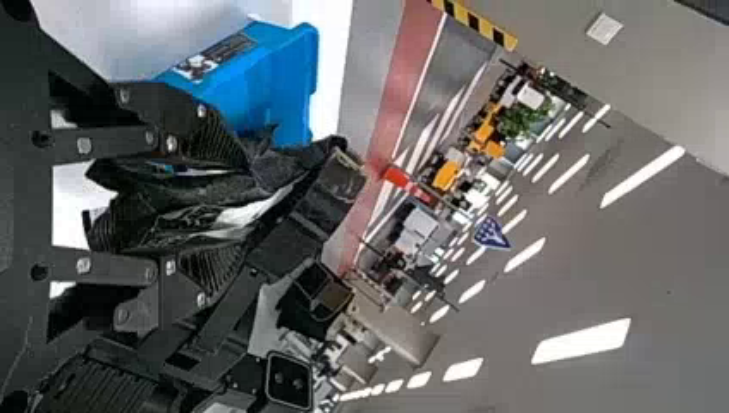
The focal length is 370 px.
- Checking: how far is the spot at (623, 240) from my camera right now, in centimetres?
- 383.3 cm
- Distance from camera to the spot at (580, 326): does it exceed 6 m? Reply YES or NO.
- NO
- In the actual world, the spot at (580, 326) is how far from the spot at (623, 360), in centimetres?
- 72.2 cm
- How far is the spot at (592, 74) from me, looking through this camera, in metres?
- 2.117 m
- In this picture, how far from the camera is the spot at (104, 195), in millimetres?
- 411 mm
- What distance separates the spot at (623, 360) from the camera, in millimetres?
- 2766 mm
